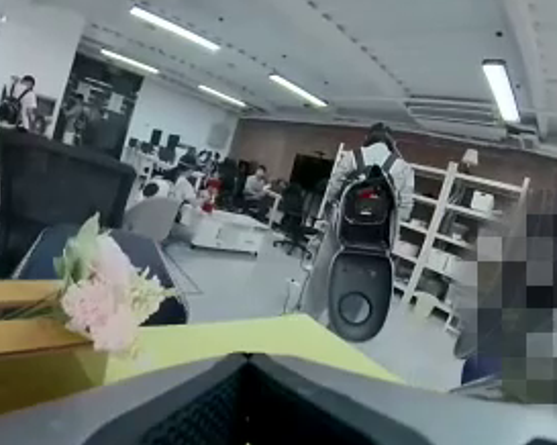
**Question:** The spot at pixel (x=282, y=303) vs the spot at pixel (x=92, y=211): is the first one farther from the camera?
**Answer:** Yes

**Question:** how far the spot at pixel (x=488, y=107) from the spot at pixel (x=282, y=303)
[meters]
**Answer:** ~3.47 meters

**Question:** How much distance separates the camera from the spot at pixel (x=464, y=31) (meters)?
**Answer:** ~2.39 meters

